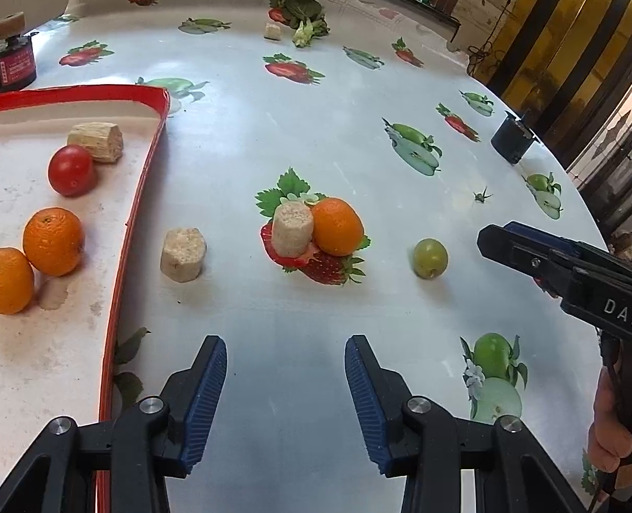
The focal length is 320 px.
Is the surface at (329, 244) more than 50 centimetres from where the picture was taken?
no
From the surface at (157, 26), how far is the red tray seen at (111, 218)?
39.1 centimetres
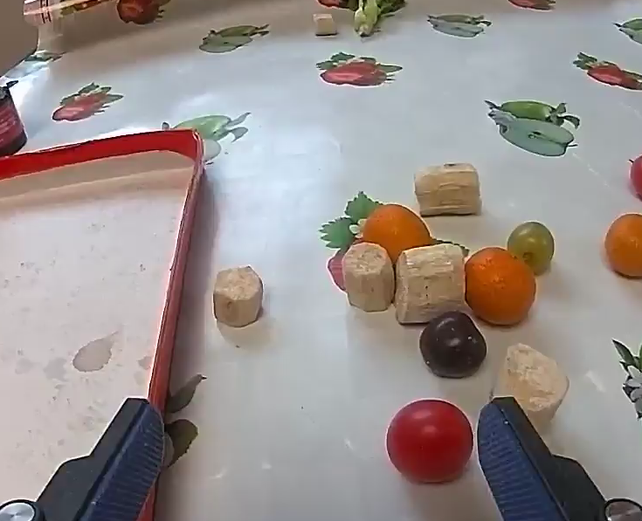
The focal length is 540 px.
Is the green tomato seen at (533, 245) more than 10 centimetres from where the picture was taken?
yes
From the green tomato seen at (533, 245), how far is the dark plum seen at (453, 341)?
8.0 centimetres
